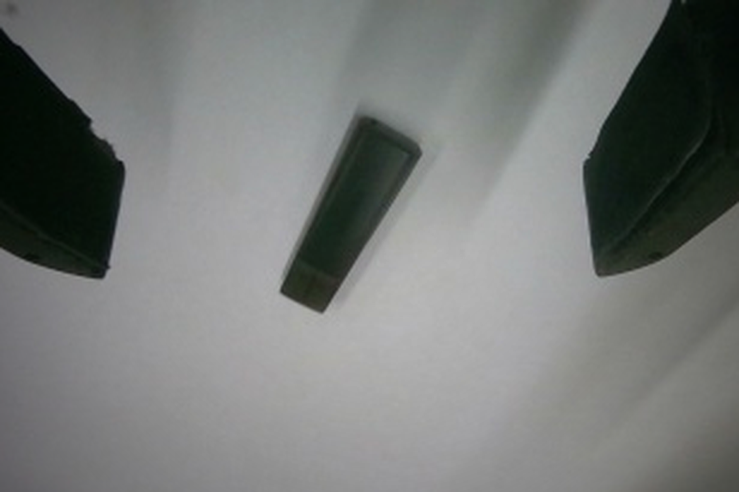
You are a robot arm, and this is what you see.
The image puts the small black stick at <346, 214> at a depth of 14.9 centimetres.
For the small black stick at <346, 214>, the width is 1.8 centimetres.
